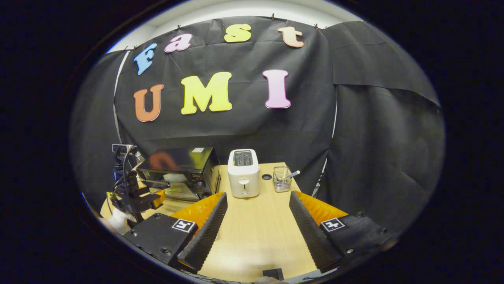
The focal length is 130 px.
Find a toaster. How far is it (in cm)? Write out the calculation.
Location: (243, 173)
Opposite edges: (228, 173), (258, 173)
Size in the image = 258 − 228 = 30 px
True size ≈ 11.0 cm
Distance from the camera = focal length × true size / size in the image = 130 × 11.0 / 30 = 47.7 cm
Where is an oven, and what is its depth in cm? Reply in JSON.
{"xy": [178, 165], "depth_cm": 39.5}
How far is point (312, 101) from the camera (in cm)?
75.3
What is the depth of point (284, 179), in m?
0.490
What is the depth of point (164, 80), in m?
0.620
